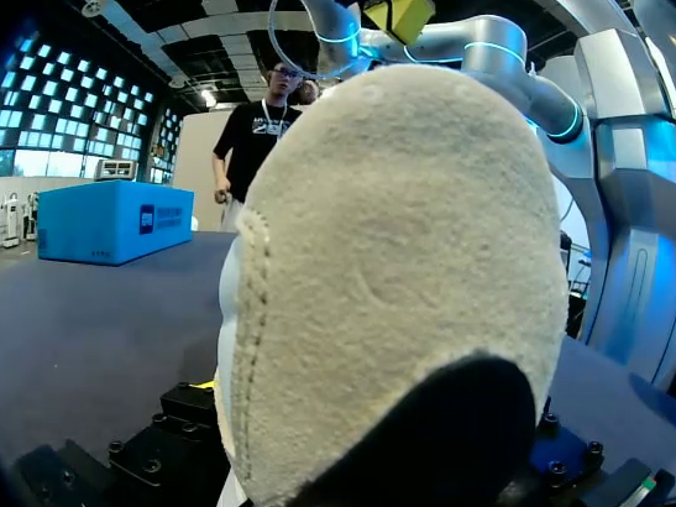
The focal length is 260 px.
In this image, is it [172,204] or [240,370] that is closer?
[240,370]

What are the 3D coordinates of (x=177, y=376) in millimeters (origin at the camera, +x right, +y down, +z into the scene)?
(-98, 70, 122)

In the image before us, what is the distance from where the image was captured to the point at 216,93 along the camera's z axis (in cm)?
453.8

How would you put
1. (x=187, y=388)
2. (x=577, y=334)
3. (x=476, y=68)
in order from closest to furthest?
(x=187, y=388) → (x=476, y=68) → (x=577, y=334)

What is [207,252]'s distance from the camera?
0.509 m

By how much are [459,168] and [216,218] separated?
266.6 centimetres

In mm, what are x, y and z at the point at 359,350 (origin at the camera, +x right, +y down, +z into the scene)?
(3, 14, 36)

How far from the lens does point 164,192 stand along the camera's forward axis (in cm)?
47.5

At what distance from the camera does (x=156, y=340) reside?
0.507 ft

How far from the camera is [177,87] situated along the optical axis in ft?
13.576

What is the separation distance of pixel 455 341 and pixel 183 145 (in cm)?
307.0

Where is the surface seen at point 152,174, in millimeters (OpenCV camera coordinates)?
(-4134, -1817, 4554)

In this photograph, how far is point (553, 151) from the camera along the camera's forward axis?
1.424 feet

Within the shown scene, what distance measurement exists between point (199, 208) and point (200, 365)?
266.2 cm

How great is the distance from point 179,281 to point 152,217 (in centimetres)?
24.3

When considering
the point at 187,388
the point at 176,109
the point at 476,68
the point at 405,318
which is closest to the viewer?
the point at 405,318

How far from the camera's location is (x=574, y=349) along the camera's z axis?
18.4cm

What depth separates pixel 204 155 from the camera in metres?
2.317

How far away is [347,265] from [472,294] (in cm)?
2.1

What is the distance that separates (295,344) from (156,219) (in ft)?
1.861

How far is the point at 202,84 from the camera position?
4.403 m

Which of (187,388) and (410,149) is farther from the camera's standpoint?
(187,388)

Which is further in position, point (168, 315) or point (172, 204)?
point (172, 204)
